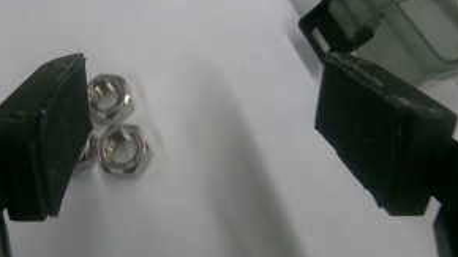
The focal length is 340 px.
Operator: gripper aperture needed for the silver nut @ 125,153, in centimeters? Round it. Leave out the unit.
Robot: 2
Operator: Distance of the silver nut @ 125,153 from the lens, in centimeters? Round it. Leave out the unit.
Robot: 15
